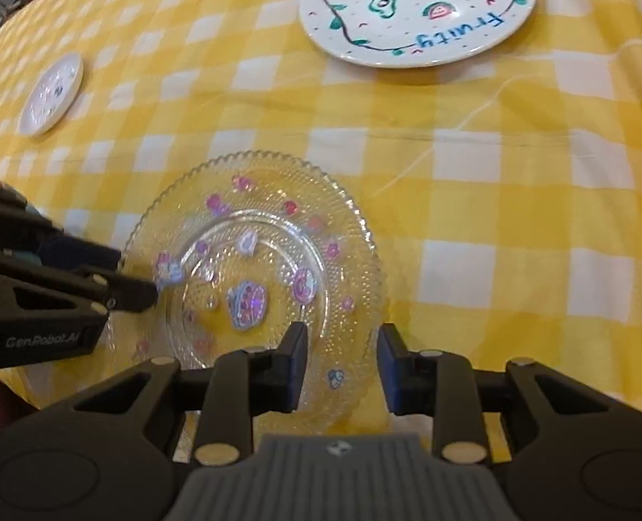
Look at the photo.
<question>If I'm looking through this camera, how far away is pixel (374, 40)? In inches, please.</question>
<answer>8.2 in</answer>
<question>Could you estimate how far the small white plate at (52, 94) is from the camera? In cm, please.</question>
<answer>34.3 cm</answer>
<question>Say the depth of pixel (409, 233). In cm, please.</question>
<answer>17.8 cm</answer>
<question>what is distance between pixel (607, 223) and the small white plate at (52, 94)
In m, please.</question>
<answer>0.466 m</answer>
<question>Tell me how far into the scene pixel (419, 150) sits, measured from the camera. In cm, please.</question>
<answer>18.6 cm</answer>
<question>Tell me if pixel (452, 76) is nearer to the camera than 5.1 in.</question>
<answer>no</answer>
